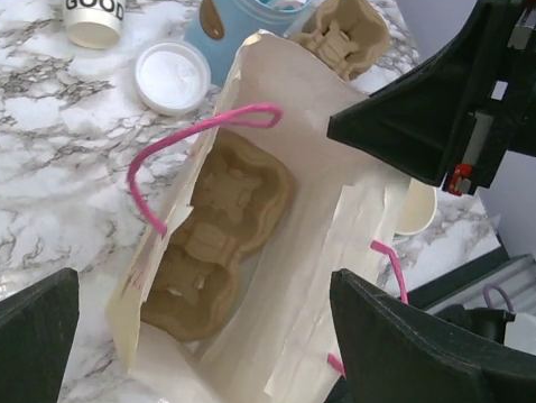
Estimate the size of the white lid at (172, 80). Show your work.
Real size ≈ 9.6 cm
Edge pixels: (172, 40), (172, 115)
Size in pixels = 115 - 40 = 75 px
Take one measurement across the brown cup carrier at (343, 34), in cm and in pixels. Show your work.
Real size ≈ 10.4 cm
Edge pixels: (317, 9), (373, 62)
Size in pixels = √((373 - 317)² + (62 - 9)²) = 77 px
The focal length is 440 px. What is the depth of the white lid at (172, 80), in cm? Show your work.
Depth = focal length × real size / size in pixels = 440 × 9.6 / 75 = 56.3 cm
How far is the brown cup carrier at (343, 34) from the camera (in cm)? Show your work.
Depth = focal length × real size / size in pixels = 440 × 10.4 / 77 = 59.4 cm
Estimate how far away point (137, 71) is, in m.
0.524
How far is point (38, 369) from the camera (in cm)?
11.5
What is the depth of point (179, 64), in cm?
54.9
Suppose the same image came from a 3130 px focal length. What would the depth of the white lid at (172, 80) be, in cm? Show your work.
Depth = focal length × real size / size in pixels = 3130 × 9.6 / 75 = 400.6 cm
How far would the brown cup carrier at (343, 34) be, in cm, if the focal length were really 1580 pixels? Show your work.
Depth = focal length × real size / size in pixels = 1580 × 10.4 / 77 = 213.4 cm
